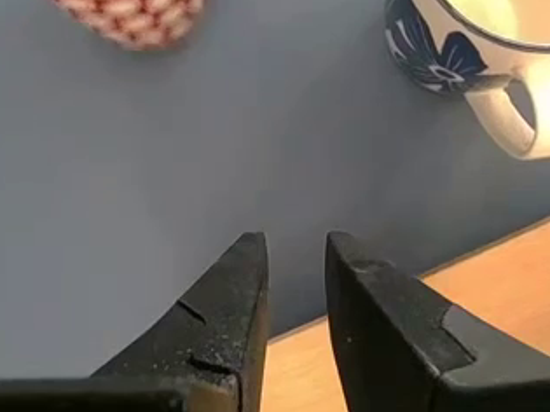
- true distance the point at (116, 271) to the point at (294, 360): 10.4 cm
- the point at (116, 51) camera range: 29.4 cm
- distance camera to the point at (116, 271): 28.6 cm
